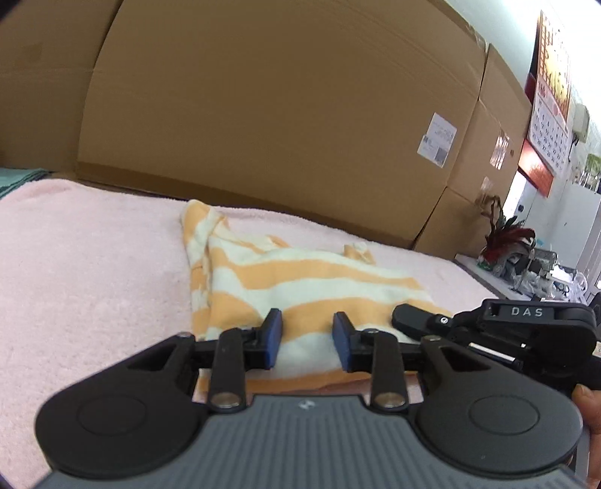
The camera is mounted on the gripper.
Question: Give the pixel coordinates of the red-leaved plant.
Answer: (503,240)

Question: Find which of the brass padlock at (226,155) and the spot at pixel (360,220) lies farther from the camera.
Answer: The camera can't see the brass padlock from here.

